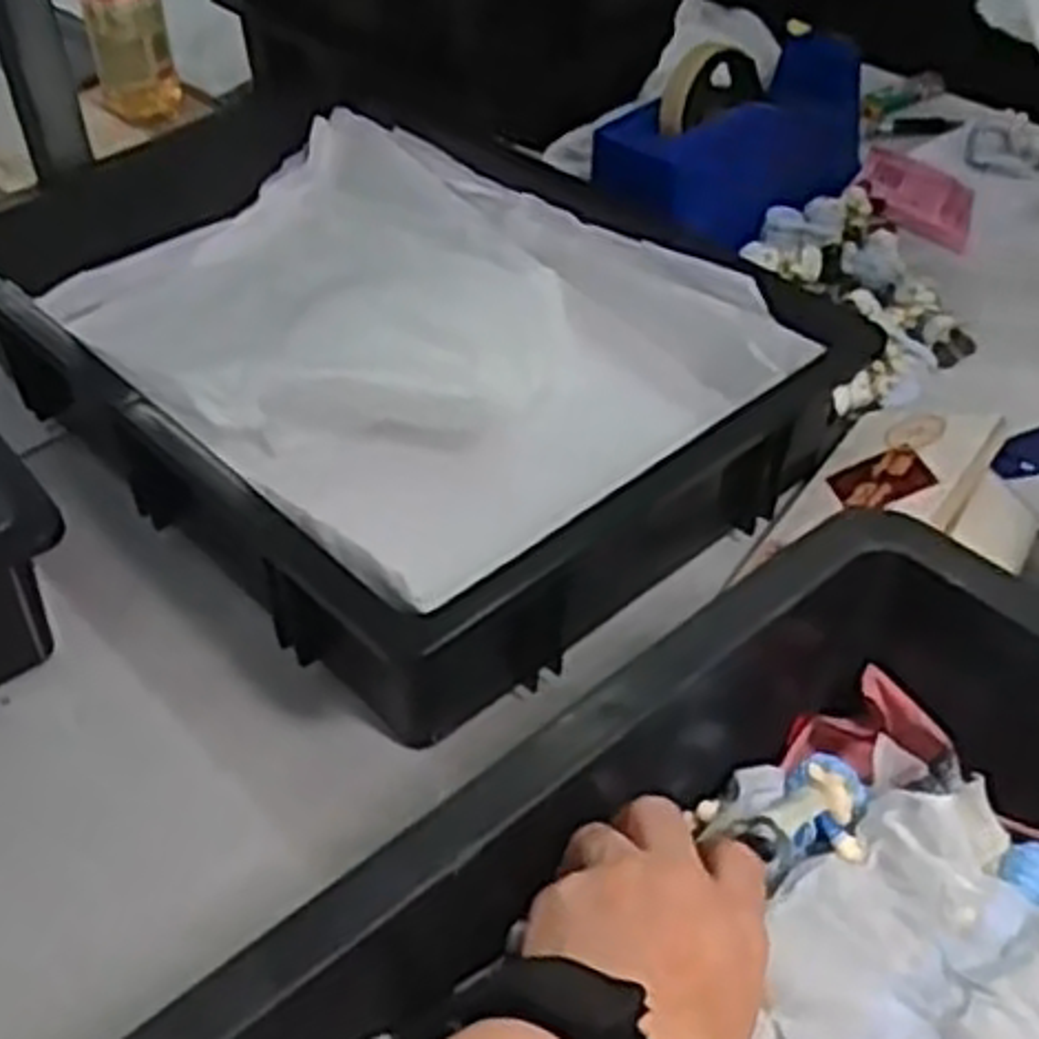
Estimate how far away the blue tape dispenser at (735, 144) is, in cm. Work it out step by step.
Edges: (592, 182), (861, 63)
Actual size ≈ 18.4 cm
Apparent size = √((861 - 592)² + (182 - 63)²) = 294 px
Focal length ≈ 1320 px
Distance = focal length · actual size / apparent size = 1320 · 18.4 / 294 = 82.6 cm
